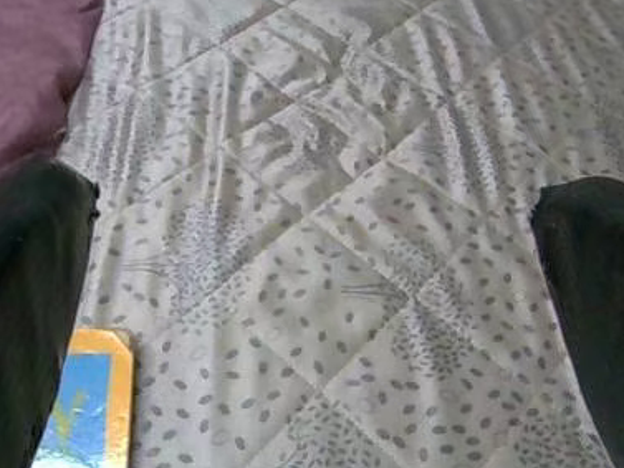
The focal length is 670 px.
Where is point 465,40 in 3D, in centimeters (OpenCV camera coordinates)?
(14.9, -18.7, 64.7)

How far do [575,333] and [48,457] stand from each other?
336mm

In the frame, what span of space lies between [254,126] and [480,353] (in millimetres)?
243

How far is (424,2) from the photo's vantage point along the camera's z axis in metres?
0.67

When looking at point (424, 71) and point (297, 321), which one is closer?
point (297, 321)

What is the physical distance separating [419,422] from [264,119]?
10.35 inches

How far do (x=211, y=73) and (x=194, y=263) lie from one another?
0.19m

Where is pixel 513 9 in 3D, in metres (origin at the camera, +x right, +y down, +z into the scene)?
(0.207, -0.231, 0.687)

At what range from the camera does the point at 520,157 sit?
0.56m

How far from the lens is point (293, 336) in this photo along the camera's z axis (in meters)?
0.44

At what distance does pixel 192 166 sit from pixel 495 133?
0.26 metres

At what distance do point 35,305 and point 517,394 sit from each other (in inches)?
16.24

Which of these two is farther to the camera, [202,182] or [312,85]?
[312,85]

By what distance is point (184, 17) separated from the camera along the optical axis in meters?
0.61

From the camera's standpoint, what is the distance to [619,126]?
604 mm

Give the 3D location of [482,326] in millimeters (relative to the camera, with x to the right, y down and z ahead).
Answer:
(113, 61, 468)

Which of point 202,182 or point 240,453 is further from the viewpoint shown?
point 202,182

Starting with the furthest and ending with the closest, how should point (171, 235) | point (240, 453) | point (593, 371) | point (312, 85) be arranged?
point (312, 85), point (171, 235), point (240, 453), point (593, 371)

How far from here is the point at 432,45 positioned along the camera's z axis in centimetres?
63.5

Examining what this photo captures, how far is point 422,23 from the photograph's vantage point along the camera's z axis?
2.138 ft

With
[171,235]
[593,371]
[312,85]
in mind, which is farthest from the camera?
[312,85]

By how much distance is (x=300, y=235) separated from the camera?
0.49 metres

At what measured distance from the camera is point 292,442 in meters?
0.41
